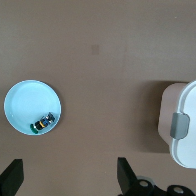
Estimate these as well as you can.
In the image from the wrist camera, what shift lines the gripper up on the blue plate at (24, 101)?
left by 0.179 metres / up by 0.028 metres
How far do the fingertips need to slide left or right to match up with the small green-capped switch at (43, 123)?
left by 0.110 metres
How far does the arm still need to advance before the fingertips are even with the small green-capped switch at (43, 123)?
~0.342 metres
Camera view: the container at (195, 124) left or right of the gripper?
right
